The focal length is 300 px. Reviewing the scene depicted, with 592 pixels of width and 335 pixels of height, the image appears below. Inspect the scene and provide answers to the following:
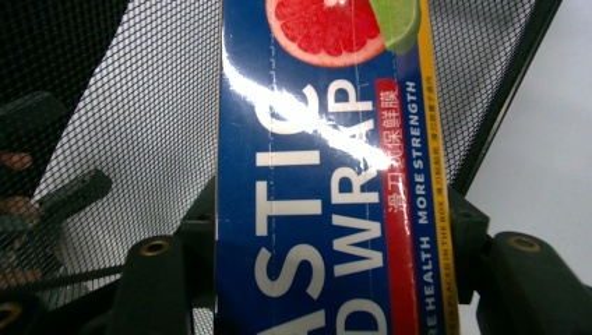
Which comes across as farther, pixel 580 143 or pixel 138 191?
pixel 138 191

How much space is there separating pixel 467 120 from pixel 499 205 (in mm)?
56

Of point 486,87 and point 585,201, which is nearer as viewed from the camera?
point 585,201

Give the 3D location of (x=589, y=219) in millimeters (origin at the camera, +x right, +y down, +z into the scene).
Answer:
(161, 28, 164)

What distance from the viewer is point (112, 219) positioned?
27.6cm

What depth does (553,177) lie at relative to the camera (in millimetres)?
171

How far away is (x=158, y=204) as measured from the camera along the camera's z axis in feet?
0.873

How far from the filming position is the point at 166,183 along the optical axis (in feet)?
0.873

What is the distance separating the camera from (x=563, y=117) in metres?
0.173

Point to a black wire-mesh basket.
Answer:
[140,105]

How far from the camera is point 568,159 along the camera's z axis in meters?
0.170

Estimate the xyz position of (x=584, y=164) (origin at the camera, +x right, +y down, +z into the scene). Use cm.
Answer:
(16.1, -0.2, 16.8)

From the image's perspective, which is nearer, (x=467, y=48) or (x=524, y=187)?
(x=524, y=187)

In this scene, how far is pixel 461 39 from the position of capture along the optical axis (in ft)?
0.654

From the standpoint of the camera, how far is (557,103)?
175mm

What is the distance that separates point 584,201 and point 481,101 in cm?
7.8

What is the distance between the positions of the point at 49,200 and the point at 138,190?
0.232 feet

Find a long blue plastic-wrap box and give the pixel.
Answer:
(328,173)

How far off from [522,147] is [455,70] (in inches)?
2.48
